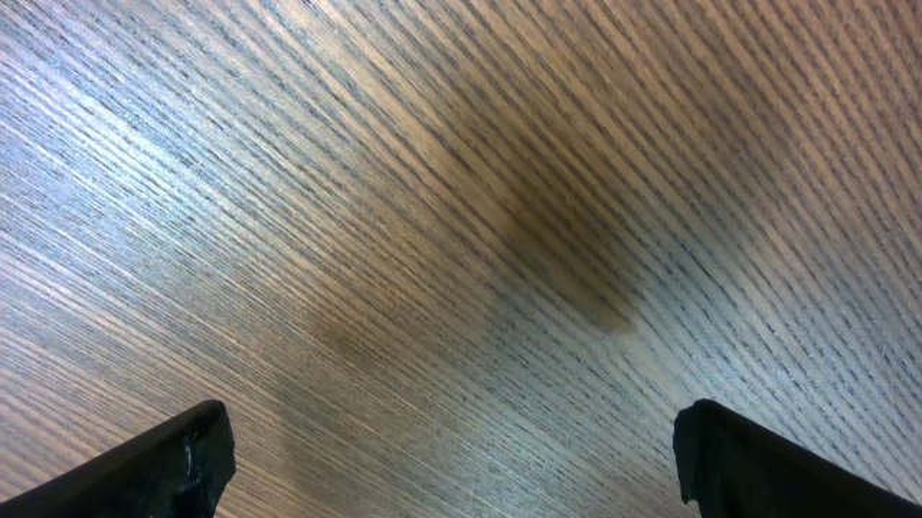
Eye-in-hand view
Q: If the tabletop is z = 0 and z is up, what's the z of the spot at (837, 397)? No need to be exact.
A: 0 millimeters
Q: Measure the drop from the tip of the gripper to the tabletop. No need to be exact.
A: 23 millimeters
